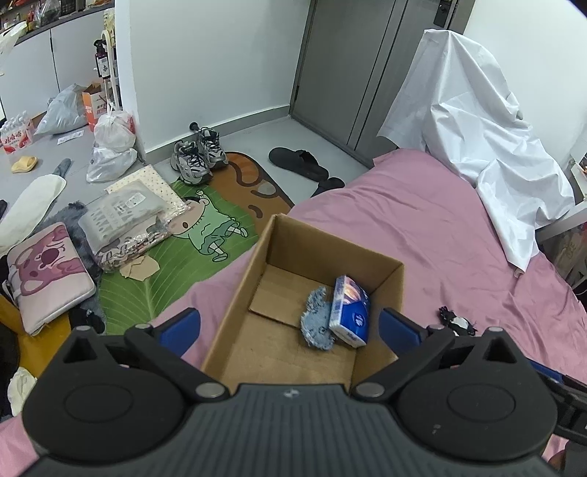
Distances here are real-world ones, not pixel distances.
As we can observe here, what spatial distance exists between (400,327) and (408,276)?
29.5 centimetres

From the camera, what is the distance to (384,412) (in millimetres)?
50

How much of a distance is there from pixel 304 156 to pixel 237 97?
469 millimetres

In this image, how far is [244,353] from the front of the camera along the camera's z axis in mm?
281

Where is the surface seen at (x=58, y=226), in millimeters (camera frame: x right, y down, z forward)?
(-858, -67, 734)

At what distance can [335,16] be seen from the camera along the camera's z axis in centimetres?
97.8

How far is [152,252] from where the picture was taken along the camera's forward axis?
2.731 feet

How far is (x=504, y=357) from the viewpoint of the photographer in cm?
6.5

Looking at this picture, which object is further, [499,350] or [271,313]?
[271,313]

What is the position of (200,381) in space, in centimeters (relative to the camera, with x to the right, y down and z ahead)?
(-2.3, 3.6, 6.2)

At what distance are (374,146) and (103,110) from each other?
147.4 cm

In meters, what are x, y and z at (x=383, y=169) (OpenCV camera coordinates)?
(0.198, -0.161, 0.542)

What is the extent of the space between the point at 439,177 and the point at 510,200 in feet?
0.876

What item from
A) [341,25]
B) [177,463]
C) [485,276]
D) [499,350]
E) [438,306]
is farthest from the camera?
[341,25]

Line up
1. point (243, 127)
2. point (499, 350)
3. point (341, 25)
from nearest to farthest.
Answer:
point (499, 350) < point (341, 25) < point (243, 127)

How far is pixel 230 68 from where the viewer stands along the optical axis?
3.438ft

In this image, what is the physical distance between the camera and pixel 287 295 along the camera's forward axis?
1.075 ft

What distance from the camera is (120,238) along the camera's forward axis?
0.782 m

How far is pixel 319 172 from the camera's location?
1183 millimetres

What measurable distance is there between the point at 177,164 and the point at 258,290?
3.048ft

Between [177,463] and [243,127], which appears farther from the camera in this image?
[243,127]

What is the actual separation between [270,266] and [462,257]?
342mm

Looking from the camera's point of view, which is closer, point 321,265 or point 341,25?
point 321,265
